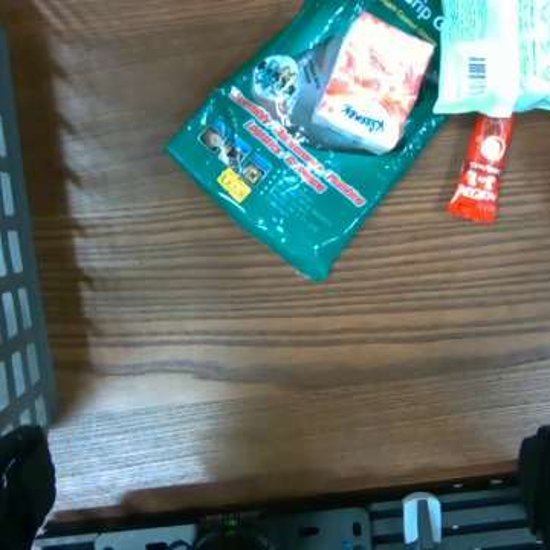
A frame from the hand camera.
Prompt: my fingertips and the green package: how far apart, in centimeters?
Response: 26.3

